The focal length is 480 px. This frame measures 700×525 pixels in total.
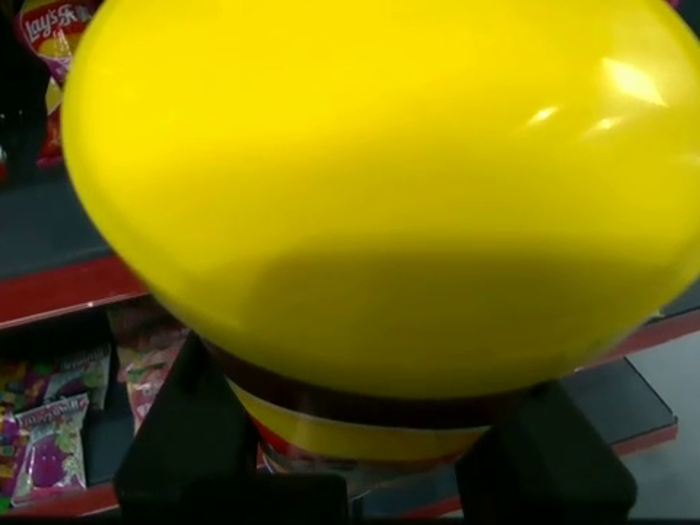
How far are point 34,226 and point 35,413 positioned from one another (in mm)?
414

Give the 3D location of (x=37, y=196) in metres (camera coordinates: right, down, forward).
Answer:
(-0.310, -0.066, 0.442)

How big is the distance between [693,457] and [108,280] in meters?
1.316

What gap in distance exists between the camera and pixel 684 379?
4.157 feet

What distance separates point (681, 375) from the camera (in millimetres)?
1273

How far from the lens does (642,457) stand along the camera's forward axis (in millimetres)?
1130

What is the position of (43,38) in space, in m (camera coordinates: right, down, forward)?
(-0.302, -0.221, 0.440)

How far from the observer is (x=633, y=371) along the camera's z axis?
1187 millimetres

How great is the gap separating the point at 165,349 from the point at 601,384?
0.992 m

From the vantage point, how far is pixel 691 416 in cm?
120.4

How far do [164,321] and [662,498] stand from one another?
1116mm

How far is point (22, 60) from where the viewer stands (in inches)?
20.37

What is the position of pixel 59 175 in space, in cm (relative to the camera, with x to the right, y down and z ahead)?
(-30.5, -9.1, 47.0)

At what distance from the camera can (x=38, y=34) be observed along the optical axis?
0.439m

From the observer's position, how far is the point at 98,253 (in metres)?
0.367

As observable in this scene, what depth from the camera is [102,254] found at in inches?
14.39

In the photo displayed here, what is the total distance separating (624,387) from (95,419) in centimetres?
113.4
